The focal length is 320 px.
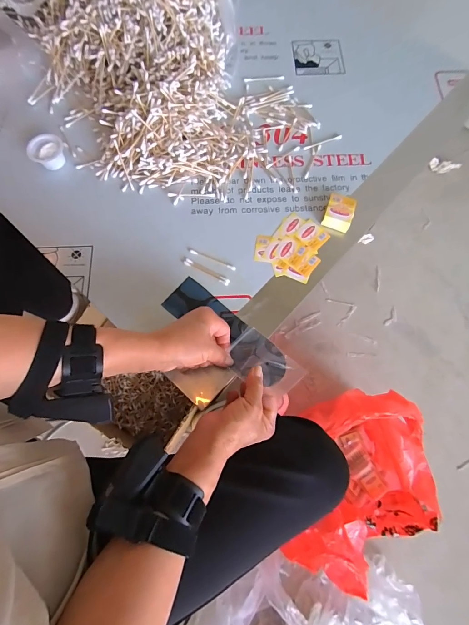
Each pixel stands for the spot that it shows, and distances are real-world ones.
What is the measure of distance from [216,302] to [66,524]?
0.972ft

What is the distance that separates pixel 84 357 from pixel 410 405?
1.936 feet

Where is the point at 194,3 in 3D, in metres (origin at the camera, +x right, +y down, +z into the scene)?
(-0.062, -0.481, 0.492)

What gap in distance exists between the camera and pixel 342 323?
92.4cm

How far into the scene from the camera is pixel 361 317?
93.4 centimetres

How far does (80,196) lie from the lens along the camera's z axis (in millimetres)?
506

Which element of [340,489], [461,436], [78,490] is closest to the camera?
[78,490]

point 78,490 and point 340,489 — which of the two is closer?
point 78,490

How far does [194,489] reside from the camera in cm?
29.9

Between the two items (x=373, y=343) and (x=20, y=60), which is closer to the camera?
(x=20, y=60)

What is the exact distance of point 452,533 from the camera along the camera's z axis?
0.802 meters

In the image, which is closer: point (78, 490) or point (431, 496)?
point (78, 490)

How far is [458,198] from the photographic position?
3.414ft

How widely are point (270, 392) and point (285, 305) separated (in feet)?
0.411

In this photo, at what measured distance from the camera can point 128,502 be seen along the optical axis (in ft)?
0.932

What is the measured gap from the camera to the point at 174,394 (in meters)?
0.812

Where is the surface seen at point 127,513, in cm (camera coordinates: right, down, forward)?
(-9.3, 17.4, 27.4)

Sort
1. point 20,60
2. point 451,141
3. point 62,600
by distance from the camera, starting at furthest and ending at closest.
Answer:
point 451,141 → point 20,60 → point 62,600

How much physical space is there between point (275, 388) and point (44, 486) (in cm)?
25.9

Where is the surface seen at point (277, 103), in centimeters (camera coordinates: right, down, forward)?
(7.7, -36.9, 55.7)

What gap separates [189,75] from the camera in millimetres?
489

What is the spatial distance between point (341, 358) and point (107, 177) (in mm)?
729

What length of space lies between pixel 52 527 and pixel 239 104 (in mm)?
636
